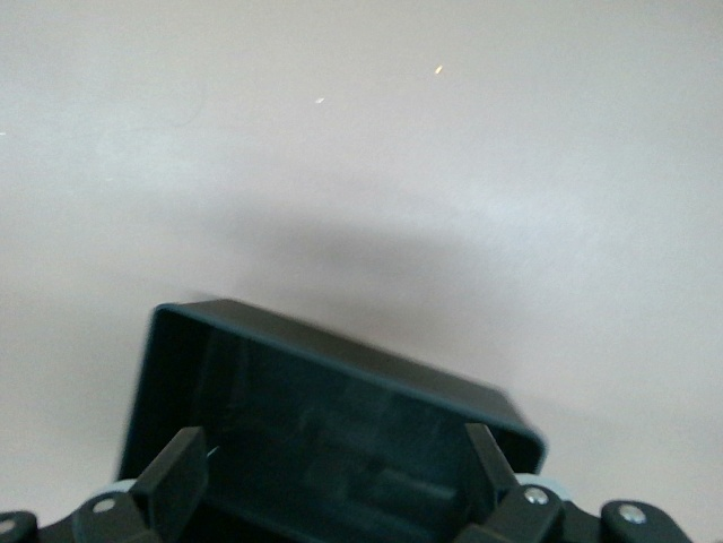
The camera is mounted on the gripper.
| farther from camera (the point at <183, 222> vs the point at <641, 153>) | The point at <183, 222>. |
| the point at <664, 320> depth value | 391 millimeters. |
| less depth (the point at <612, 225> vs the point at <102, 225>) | The point at <612, 225>. |
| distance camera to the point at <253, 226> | 448 millimeters. |
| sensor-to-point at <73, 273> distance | 488 millimeters. |
